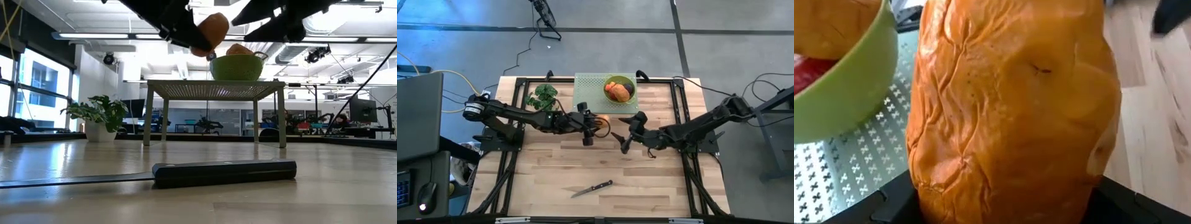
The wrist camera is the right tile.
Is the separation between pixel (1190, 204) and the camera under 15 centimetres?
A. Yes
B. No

B. No

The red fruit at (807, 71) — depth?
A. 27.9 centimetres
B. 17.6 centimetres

B. 17.6 centimetres

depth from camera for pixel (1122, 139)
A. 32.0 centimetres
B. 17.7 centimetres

A. 32.0 centimetres

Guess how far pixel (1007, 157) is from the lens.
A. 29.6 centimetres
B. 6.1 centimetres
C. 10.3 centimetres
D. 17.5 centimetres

B. 6.1 centimetres

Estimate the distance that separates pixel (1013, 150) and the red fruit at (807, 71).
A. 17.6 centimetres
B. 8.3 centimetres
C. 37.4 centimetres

A. 17.6 centimetres

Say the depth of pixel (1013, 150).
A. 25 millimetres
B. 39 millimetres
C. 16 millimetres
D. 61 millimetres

D. 61 millimetres

